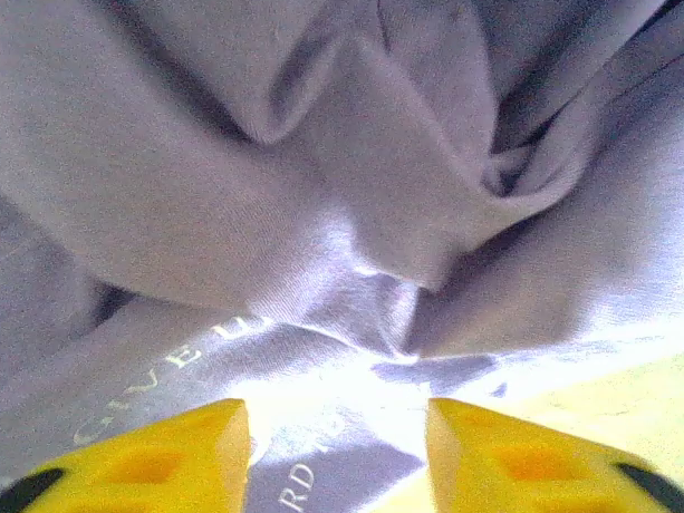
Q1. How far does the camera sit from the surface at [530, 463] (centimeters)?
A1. roughly 7.2 cm

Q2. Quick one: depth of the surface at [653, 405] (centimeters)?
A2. roughly 30.5 cm

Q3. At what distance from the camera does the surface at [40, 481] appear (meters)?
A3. roughly 0.060 m

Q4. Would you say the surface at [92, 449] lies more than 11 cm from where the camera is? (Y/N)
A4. N

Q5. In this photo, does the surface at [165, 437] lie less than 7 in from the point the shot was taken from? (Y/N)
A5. Y

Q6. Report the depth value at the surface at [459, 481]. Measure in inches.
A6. roughly 2.9 in

